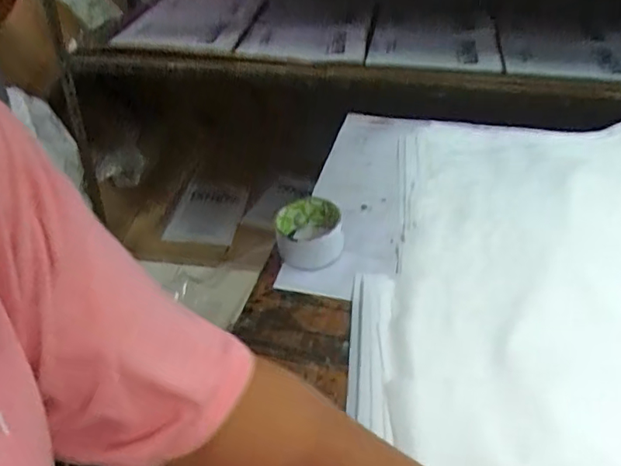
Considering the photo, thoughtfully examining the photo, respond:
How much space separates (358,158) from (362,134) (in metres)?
0.04

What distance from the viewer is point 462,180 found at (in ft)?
2.54

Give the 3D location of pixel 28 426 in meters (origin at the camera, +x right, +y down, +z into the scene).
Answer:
(-0.132, 0.091, 0.259)

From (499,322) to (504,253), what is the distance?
0.10m

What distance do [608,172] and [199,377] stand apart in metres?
0.59

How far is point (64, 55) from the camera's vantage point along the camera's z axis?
1602 millimetres

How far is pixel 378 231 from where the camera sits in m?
0.72

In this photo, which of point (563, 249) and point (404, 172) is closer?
point (563, 249)

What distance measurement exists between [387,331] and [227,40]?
1258 millimetres

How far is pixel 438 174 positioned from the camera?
790mm

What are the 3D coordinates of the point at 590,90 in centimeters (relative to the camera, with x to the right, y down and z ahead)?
(77.9, -39.7, 154.1)

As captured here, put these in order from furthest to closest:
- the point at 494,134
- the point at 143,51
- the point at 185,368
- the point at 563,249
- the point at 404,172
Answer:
the point at 143,51
the point at 494,134
the point at 404,172
the point at 563,249
the point at 185,368

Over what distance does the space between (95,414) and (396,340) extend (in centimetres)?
35.4

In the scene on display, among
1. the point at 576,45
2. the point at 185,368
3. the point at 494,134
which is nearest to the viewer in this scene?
the point at 185,368

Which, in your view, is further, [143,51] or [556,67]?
[143,51]

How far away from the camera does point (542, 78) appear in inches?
57.82

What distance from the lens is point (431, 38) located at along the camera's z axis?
152.0cm

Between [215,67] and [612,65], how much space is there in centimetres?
106.6

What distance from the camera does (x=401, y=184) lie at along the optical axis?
2.640 ft

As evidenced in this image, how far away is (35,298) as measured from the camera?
0.25 metres

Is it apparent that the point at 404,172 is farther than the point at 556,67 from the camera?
No

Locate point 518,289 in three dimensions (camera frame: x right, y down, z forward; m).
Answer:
(0.247, 0.067, 0.660)

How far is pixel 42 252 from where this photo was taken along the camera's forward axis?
0.25m
